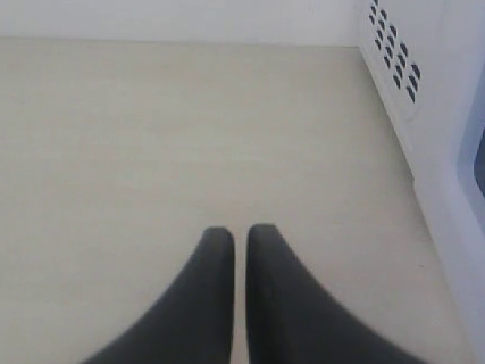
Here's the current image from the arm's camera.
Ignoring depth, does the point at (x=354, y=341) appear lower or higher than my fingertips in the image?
lower
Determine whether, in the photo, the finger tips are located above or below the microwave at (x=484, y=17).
below
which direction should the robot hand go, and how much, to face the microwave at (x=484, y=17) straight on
right: 12.7cm, up: 2.7cm
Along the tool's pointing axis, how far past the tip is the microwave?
20.0cm
